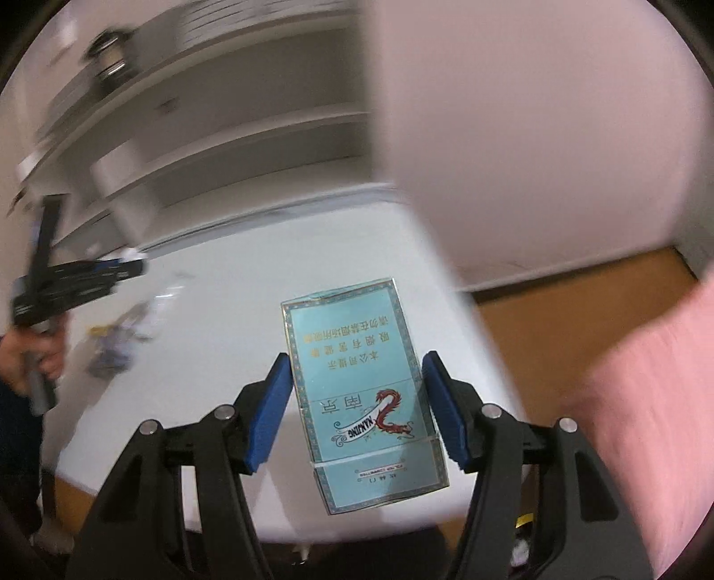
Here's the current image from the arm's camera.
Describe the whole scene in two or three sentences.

A light blue cigarette pack with a red dragon-like emblem is between the blue-padded fingers of a black gripper, above a white desk with shelves at the back. On the left, a hand holds another black device near some small clear and bluish items on the desk. A pink wall, a brown floor and a soft pink object are visible on the right.

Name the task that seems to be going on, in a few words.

Picking up or moving a cigarette pack

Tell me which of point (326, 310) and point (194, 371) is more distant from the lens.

point (194, 371)

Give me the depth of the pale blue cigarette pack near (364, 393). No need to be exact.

0.11 meters

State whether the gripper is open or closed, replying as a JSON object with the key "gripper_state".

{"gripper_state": "open"}

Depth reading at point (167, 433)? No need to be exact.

0.06 meters

